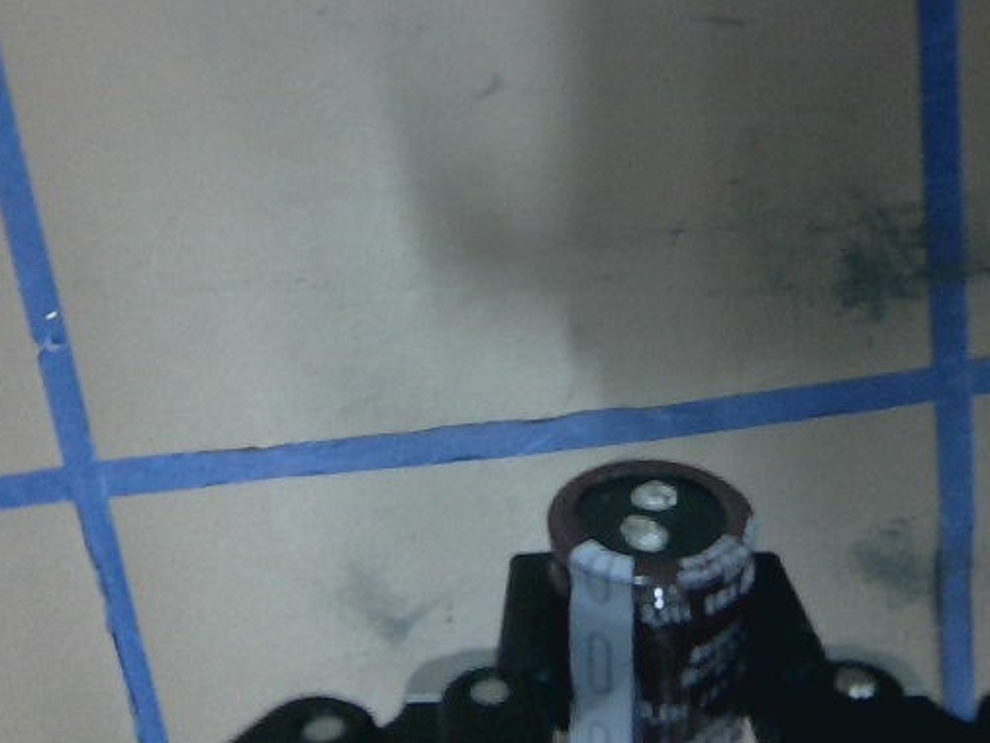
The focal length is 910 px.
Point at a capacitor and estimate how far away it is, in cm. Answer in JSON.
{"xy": [651, 536], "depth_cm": 14.0}
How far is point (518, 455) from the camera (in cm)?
25.3
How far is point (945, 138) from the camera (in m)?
0.232
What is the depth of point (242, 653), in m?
0.266
